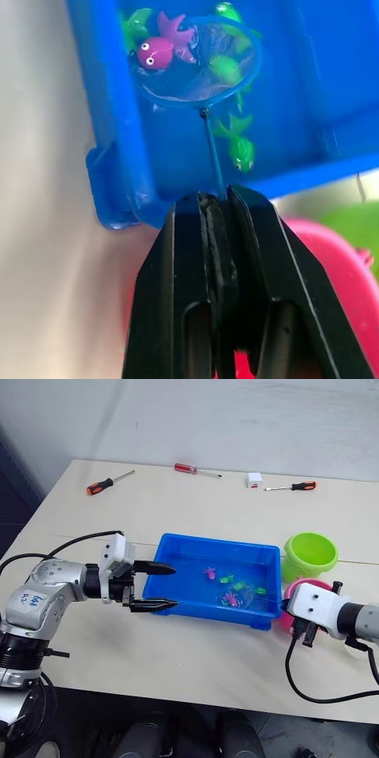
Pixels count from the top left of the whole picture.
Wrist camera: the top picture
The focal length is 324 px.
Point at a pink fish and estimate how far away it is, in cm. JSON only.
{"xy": [156, 53], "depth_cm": 19.8}
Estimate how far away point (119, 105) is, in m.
0.130
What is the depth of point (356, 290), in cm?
17.8
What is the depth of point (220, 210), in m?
0.078
